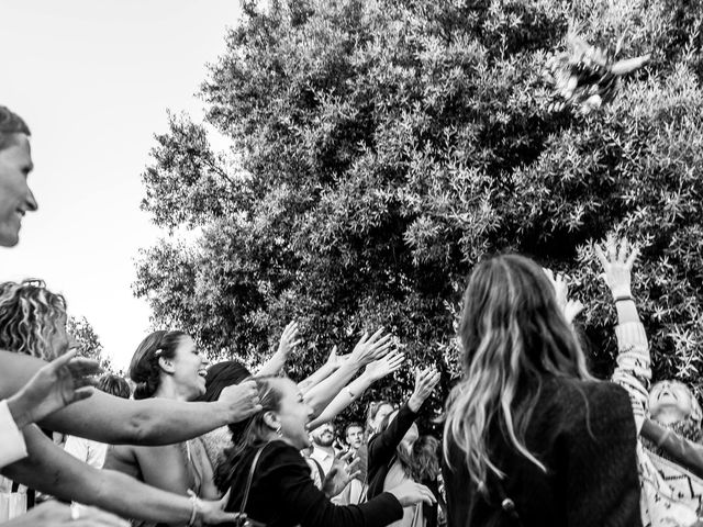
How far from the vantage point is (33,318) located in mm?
3266

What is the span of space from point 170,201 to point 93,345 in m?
27.9

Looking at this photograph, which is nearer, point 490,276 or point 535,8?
point 490,276

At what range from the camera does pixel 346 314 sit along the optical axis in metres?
14.0

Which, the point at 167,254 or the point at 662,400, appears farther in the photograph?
the point at 167,254

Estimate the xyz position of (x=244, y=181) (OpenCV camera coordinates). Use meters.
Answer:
(-2.37, -1.81, 17.20)

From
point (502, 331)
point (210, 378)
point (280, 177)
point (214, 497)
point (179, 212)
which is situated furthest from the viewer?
point (179, 212)

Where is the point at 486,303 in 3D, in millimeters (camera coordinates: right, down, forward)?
(424, 126, 2455)

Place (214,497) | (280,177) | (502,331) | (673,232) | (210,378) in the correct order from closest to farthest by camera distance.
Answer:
(502,331), (214,497), (210,378), (673,232), (280,177)

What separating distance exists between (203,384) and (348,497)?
3.22 m

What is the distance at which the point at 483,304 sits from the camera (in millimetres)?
2465

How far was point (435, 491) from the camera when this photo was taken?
8133 mm

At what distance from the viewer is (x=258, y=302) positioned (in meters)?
15.8

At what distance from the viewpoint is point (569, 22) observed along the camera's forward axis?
12445 millimetres

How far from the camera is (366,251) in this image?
13.1 metres

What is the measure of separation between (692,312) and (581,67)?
3.74 m

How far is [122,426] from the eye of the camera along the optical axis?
8.57 feet

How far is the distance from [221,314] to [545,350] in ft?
45.7

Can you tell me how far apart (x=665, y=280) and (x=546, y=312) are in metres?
9.16

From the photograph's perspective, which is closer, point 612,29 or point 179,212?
point 612,29

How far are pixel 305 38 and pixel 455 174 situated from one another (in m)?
5.01

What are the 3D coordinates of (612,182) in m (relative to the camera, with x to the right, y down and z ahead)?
(3.78, -1.17, 11.30)

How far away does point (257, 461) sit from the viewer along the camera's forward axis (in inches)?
132
